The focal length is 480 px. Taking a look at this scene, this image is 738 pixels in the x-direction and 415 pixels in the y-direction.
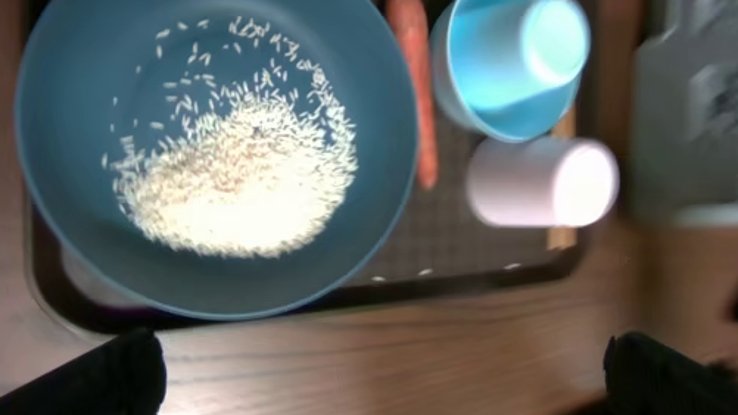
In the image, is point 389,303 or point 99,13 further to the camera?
point 389,303

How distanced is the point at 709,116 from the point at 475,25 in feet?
0.813

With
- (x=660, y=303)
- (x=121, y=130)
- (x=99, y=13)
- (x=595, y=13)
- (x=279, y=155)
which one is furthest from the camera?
(x=660, y=303)

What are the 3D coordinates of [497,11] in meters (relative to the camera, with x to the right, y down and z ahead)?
(0.082, -0.126, 0.299)

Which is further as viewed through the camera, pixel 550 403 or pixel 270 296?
pixel 550 403

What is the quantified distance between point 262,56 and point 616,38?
1.145 feet

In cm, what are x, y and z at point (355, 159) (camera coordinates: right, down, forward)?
(-0.9, -3.2, 32.1)

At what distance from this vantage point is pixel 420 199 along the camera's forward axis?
358mm

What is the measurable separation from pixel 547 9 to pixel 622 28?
0.224 meters

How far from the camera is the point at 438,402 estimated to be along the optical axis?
0.380 metres

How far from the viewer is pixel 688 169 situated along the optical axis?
416 millimetres

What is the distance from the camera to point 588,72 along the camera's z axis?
43.2 cm

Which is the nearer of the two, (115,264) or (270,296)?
(115,264)

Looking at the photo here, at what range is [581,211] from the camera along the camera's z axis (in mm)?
320

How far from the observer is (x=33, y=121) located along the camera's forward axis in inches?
8.40

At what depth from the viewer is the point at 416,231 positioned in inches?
14.10

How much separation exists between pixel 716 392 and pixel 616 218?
44.0cm

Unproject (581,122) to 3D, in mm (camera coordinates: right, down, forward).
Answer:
(195, -78, 430)

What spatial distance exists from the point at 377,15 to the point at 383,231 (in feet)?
0.423

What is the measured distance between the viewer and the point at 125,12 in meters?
0.245

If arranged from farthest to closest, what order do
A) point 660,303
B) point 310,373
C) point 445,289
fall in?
point 660,303
point 445,289
point 310,373

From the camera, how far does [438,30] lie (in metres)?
0.313

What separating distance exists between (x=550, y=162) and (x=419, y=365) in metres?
0.180
